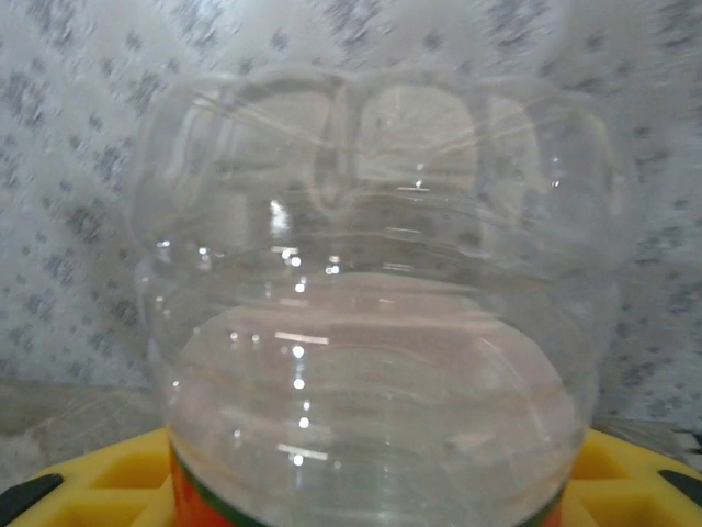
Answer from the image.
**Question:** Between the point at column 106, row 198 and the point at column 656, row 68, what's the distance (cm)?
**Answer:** 49.5 centimetres.

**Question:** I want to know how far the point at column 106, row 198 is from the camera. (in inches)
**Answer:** 16.9 inches.

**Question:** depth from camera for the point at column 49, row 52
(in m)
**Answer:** 0.346 metres.

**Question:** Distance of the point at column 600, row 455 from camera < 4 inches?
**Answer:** Yep.

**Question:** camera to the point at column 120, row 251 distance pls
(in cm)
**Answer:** 47.1 centimetres.

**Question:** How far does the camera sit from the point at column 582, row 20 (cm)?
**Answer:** 30.4 centimetres.

